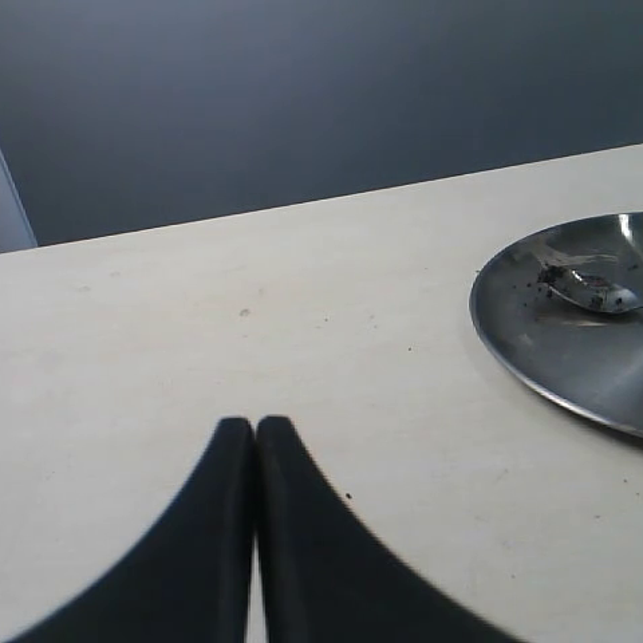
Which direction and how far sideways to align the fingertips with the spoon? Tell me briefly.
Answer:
9.4 in to the right.
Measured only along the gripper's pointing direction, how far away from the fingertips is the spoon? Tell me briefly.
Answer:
Close to 13.0 in.
